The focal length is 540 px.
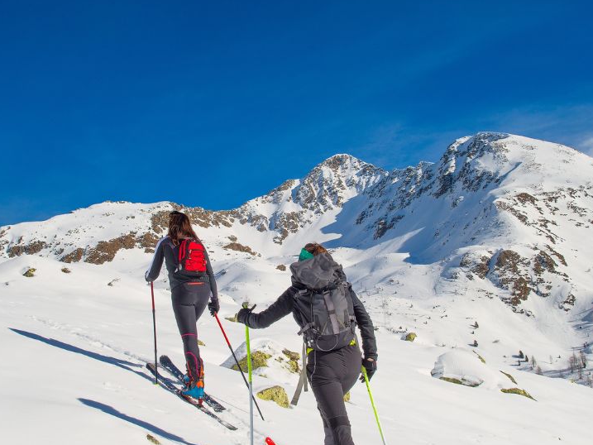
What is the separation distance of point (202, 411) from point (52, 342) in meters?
5.11

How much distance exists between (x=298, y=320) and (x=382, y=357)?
1784 centimetres

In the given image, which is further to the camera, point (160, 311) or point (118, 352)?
point (160, 311)

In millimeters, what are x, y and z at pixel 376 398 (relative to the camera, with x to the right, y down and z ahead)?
(2342, 5125, 15361)

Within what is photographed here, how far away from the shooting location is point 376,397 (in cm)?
1548

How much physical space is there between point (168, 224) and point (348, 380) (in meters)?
5.35

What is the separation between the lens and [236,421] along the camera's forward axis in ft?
31.1

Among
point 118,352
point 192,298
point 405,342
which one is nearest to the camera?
point 192,298

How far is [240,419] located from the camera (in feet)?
31.6

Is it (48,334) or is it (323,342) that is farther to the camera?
(48,334)

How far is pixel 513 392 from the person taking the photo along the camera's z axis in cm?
2216

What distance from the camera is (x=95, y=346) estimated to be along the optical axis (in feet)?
46.7

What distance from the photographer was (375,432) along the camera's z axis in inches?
439

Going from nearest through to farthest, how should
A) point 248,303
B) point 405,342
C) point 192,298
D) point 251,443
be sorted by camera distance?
point 251,443 → point 248,303 → point 192,298 → point 405,342

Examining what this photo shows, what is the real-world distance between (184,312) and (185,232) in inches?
60.0

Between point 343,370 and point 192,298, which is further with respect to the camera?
point 192,298

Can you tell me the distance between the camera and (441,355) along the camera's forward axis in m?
26.2

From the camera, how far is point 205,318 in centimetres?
2645

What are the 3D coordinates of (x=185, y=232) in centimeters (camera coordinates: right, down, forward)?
(-213, 20, 1054)

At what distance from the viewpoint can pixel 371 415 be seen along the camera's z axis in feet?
42.2

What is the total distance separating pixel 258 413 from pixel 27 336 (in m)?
5.85

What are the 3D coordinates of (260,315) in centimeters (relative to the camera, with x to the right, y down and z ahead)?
(-50, 133, 763)

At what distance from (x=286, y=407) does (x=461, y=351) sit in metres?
16.3
